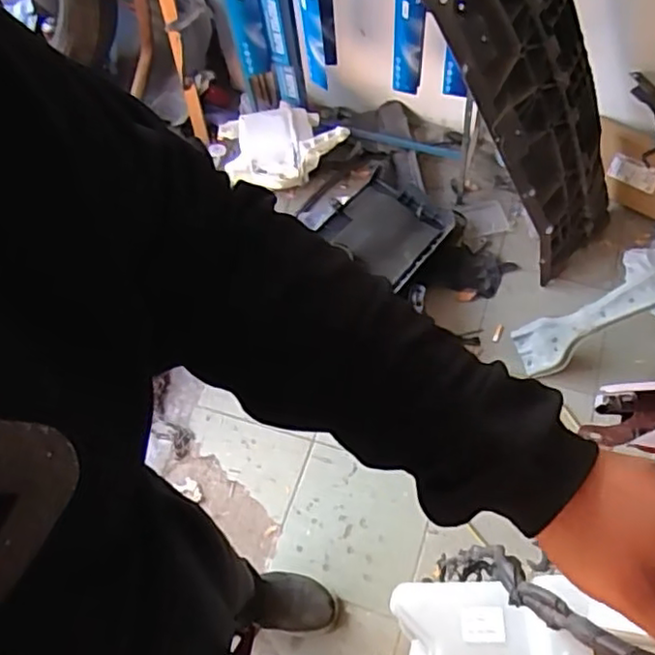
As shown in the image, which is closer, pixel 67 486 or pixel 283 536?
pixel 67 486

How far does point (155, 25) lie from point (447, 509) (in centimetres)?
182.4

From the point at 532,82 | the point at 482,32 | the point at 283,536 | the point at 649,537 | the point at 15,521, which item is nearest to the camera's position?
the point at 15,521

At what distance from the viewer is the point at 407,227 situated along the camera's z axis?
1.685 metres

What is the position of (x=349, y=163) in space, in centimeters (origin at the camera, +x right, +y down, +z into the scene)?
(6.6, -46.7, 182.4)

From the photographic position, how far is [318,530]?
1.430 meters

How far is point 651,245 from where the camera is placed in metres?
1.636

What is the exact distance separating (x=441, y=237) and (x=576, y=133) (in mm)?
416

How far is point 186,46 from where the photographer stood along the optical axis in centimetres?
160.4

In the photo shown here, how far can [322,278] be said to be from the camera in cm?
37.5

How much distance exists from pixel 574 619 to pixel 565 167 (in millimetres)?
1161

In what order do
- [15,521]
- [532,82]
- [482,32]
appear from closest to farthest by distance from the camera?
[15,521]
[482,32]
[532,82]

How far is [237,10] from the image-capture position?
1.427 meters

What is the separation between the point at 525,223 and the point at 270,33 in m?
0.812

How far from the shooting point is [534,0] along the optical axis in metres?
1.137

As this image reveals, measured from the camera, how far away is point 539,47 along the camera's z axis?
1212 mm

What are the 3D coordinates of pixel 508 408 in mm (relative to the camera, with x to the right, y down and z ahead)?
(103, 46, 361)

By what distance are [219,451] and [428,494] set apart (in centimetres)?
116.8

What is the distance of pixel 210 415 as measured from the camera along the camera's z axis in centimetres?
156.9

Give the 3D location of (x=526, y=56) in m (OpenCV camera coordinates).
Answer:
(0.380, -0.516, 1.191)

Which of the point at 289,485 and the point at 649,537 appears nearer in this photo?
the point at 649,537

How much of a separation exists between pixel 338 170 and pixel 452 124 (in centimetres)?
35.7

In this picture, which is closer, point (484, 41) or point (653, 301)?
point (484, 41)
